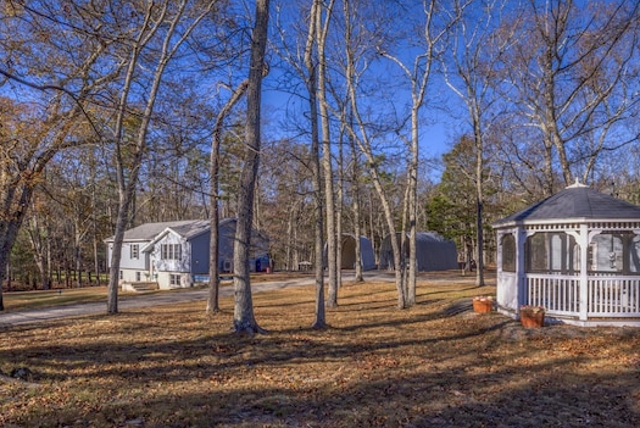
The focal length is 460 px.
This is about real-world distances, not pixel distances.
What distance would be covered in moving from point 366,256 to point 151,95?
87.7 ft

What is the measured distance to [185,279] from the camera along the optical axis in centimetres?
2784

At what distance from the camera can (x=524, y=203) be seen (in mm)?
25187

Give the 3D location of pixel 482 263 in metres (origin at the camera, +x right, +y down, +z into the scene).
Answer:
(7.42, 2.29, 20.42)

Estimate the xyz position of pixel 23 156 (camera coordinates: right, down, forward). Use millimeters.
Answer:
(-7632, -1473, 12283)

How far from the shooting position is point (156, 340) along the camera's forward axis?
827 cm

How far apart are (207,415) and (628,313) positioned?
8.97 meters

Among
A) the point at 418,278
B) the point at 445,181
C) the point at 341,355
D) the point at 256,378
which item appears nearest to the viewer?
the point at 256,378

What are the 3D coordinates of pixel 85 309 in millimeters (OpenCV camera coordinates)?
(-7909, 3234, 15927)

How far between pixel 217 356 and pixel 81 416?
278cm

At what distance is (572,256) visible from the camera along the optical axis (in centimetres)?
1450

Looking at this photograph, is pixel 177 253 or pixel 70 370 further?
pixel 177 253

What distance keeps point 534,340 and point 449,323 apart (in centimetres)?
240

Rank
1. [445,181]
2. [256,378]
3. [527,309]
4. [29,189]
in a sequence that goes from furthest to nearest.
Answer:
1. [445,181]
2. [29,189]
3. [527,309]
4. [256,378]

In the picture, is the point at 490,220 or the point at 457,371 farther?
the point at 490,220

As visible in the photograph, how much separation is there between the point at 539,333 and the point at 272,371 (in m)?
5.80

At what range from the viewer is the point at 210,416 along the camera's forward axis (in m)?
4.42

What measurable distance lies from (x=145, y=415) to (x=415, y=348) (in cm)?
499

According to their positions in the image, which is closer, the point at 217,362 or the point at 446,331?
the point at 217,362

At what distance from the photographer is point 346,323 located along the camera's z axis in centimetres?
1084

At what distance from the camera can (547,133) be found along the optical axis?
1576 centimetres

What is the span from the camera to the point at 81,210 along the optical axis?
90.1ft

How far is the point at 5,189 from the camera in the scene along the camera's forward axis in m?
12.8
